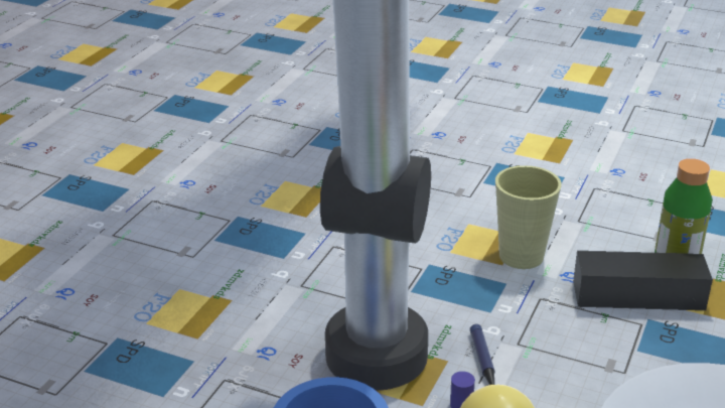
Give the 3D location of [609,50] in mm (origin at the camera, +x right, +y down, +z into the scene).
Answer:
(360, -223, 1532)

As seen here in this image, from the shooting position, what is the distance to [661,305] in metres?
1.021

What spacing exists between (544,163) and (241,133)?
37.7 centimetres

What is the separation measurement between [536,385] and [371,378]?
0.484ft

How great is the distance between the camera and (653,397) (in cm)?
90.1

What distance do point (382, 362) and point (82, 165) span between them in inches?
20.77

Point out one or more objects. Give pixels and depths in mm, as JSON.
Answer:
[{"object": "cap", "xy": [460, 389], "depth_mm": 892}, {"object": "block", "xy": [641, 280], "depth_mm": 1007}, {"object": "marker", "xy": [482, 353], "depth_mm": 954}]

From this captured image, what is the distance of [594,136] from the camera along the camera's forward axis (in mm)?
1316

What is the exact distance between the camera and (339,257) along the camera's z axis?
1.101 metres

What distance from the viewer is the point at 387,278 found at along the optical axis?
0.886 metres

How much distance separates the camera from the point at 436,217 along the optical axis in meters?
1.164

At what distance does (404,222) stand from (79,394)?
0.333m

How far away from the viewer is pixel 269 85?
144.2cm

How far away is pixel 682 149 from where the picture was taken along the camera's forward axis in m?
1.287

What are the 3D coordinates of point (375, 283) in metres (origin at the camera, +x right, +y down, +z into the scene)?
(0.011, 0.067, 0.888)
